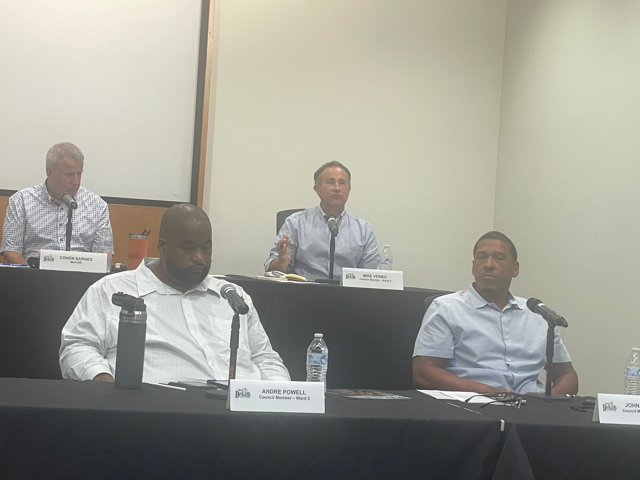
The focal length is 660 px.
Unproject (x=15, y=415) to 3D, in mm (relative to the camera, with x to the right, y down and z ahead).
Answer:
(-555, 319, 1205)

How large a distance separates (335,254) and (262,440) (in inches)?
109

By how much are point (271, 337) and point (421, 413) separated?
1645 millimetres

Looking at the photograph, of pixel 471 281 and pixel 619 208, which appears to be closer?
pixel 619 208

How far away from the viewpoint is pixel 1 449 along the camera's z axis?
47.1 inches

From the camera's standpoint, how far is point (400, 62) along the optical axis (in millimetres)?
5258

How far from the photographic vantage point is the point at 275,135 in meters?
5.07

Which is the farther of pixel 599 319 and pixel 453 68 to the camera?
pixel 453 68

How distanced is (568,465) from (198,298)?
4.03ft

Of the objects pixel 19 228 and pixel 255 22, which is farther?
pixel 255 22

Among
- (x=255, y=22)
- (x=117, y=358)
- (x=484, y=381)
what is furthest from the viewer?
(x=255, y=22)

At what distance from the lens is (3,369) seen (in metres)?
2.83

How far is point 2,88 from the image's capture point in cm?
466

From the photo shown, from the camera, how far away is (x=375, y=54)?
205 inches

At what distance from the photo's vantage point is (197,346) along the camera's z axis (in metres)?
2.07

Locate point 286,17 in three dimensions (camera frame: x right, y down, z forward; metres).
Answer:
(-0.26, -1.70, 5.07)

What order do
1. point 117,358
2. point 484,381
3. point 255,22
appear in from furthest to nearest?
point 255,22, point 484,381, point 117,358

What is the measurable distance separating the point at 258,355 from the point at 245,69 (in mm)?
3284

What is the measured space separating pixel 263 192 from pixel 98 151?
1230mm

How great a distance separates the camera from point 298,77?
16.8ft

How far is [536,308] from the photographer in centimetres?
200

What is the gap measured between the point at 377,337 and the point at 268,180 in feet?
7.22

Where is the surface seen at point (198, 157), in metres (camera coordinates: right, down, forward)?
(-0.90, -0.60, 4.86)
